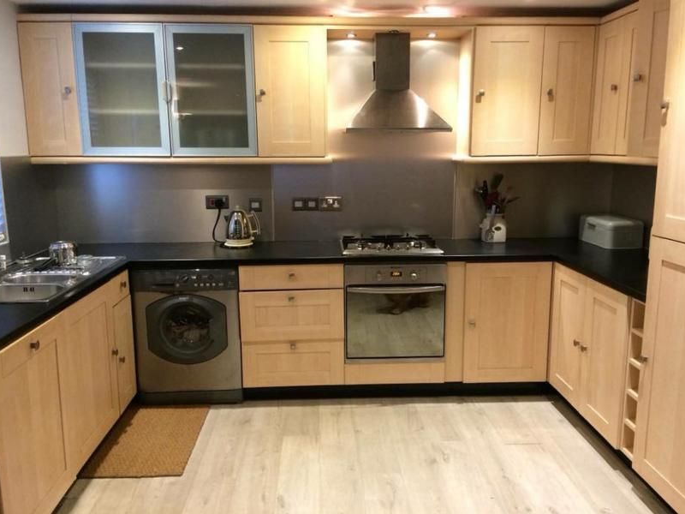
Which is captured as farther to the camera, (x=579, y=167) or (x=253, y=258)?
(x=579, y=167)

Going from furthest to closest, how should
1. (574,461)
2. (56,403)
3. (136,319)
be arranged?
(136,319) → (574,461) → (56,403)

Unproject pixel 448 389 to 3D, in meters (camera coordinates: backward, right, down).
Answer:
(-3.35, 0.63, 0.79)

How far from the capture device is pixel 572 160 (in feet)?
11.0

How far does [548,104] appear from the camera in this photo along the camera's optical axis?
328 centimetres

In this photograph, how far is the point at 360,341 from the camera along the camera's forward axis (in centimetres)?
323

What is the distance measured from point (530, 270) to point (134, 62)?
2532 mm

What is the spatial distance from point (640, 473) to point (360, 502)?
1.17 metres

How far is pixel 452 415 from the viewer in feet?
10.2

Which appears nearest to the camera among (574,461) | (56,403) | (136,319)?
(56,403)

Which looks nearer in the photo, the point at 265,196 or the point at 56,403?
the point at 56,403

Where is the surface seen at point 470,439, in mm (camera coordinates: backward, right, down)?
(-2851, 655, 931)

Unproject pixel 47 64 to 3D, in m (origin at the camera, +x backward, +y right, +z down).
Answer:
(-3.12, -1.64, -1.07)

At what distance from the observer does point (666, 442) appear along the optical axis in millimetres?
2119

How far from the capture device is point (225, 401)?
3.24 m

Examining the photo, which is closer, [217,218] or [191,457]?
[191,457]

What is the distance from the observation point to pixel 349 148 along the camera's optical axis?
140 inches

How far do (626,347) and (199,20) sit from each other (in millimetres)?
2749

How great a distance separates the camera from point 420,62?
11.4 feet

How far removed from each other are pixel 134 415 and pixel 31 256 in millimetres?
1064

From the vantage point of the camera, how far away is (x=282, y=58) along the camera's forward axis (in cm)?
318

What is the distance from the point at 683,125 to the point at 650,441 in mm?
1231

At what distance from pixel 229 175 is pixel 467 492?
7.54ft
